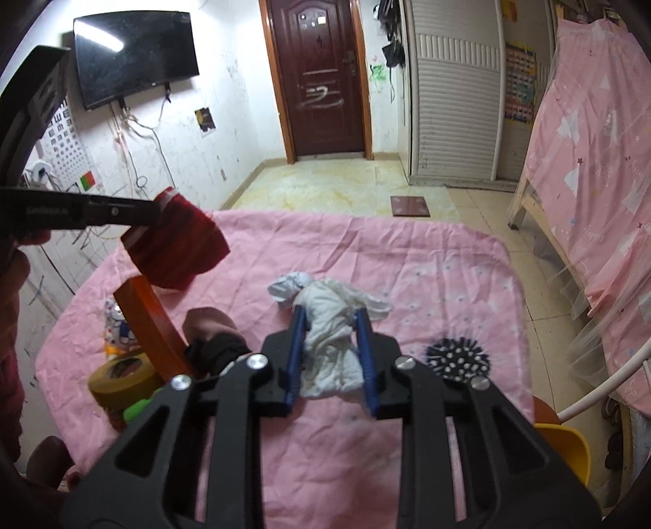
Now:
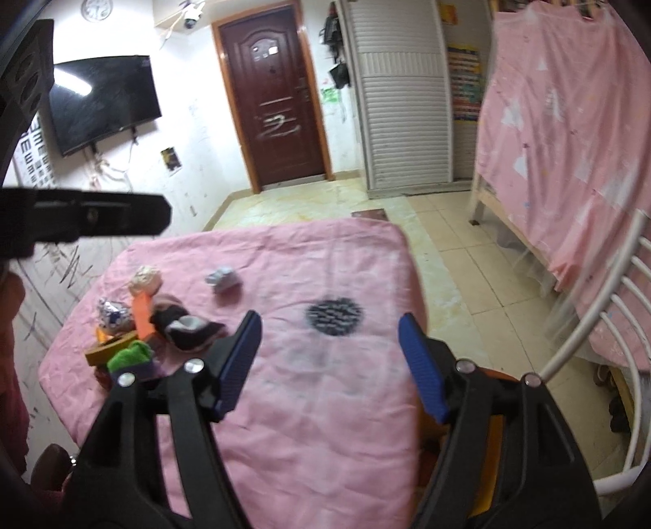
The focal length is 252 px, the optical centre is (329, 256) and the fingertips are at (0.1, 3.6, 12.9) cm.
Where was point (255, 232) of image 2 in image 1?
[331, 223]
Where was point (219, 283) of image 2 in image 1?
[291, 297]
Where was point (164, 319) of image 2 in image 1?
[210, 355]
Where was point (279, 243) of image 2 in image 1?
[368, 243]
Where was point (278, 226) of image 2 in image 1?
[360, 217]
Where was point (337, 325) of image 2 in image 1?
[463, 378]
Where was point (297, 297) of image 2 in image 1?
[408, 331]
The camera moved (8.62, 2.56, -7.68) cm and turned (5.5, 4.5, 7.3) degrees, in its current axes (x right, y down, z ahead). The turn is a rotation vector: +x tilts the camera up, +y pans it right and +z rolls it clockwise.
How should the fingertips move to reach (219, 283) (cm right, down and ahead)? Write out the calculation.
In image 1: (291, 297)
Lens distortion: too large to triangulate
Depth by eye ≈ 26.5 cm
Right of the camera ≈ -12.5 cm
Down from the camera ≈ 3.0 cm
From the fingertips = (right, down, depth) - fingertips = (-12.5, 3.0, 26.5) - (0.1, 3.6, 12.9) = (-12.6, -0.6, 13.6) cm
If I closed now, would that point be between the fingertips? no
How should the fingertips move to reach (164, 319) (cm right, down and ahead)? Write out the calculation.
In image 1: (210, 355)
Lens distortion: large, but it mostly cancels out here
Corrected for the turn = (210, 355) rotated by (-5.5, -4.5, -7.3) degrees = (195, 406)
Disparity in y = 406 - 319 = 87 px
Pixels from centre = 406 - 256 = 150 px
Depth = (focal length * move down - pixels from centre * move ahead) / disparity = (252 * 2.56 - 150 * (-7.68)) / 87 = (645.12 - (-1152)) / 87 = 1797.12 / 87 = 20.7 cm
Right of the camera ≈ -16.6 cm
Down from the camera ≈ 6.3 cm
From the fingertips = (right, down, depth) - fingertips = (-16.6, 6.3, 20.7) - (0.1, 3.6, 12.9) = (-16.7, 2.7, 7.8) cm
If I closed now, would that point be between the fingertips? no
